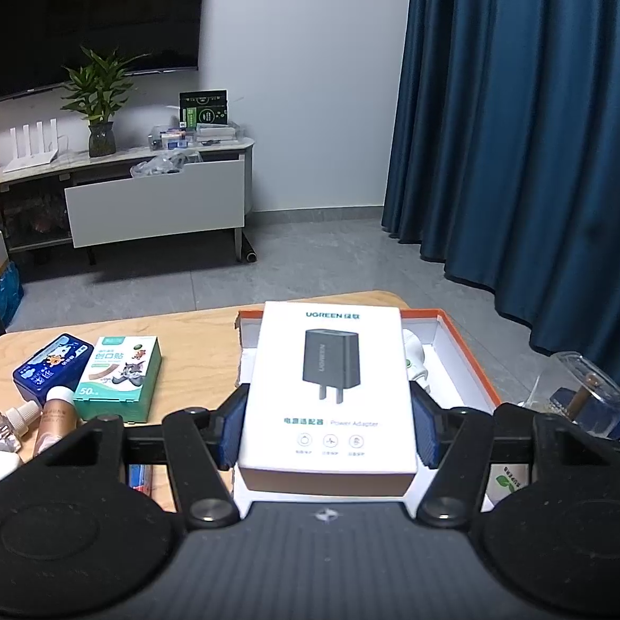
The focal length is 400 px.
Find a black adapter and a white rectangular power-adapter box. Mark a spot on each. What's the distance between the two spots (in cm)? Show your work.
Black adapter: pixel (331, 352), depth ≈ 13.5 cm
White rectangular power-adapter box: pixel (329, 412), depth ≈ 11.8 cm
Difference across the image ≈ 1.7 cm
Depth difference = 13.5 − 11.8 = 1.7 cm
Total distance = √(difference across the image² + depth difference²) = √(1.7² + 1.7²) = 2.4 cm
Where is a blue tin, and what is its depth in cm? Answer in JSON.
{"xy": [58, 364], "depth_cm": 30.4}
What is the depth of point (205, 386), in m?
0.347
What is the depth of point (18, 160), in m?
1.047
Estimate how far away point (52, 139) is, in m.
1.102
